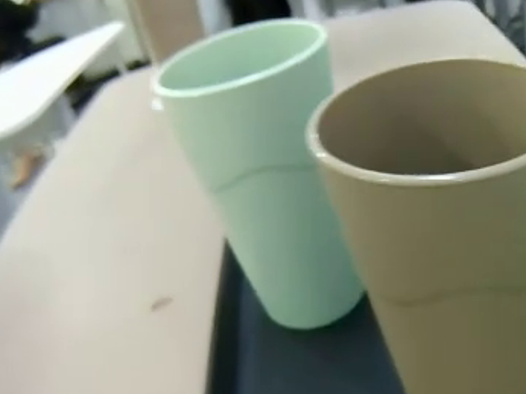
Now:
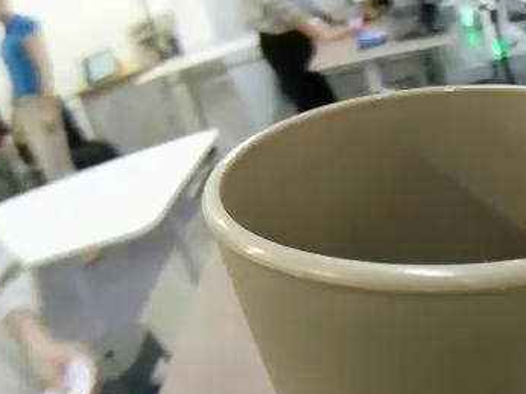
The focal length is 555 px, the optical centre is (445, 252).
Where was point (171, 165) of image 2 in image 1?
[65, 58]
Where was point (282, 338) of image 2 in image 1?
on the gripper
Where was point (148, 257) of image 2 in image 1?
hidden
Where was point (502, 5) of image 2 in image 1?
out of view
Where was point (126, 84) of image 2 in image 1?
out of view
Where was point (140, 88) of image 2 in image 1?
out of view
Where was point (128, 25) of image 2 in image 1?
out of view
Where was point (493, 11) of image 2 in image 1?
out of view
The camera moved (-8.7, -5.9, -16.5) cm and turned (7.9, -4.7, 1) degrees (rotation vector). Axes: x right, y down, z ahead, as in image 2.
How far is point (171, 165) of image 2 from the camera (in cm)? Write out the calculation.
Same point in image 1: (65, 58)
Lens distortion: too large to triangulate
Depth ≈ 128.1 cm
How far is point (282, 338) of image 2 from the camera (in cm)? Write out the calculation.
Same point in image 1: it moves with the camera, so can't triangulate
Depth ≈ 6.9 cm
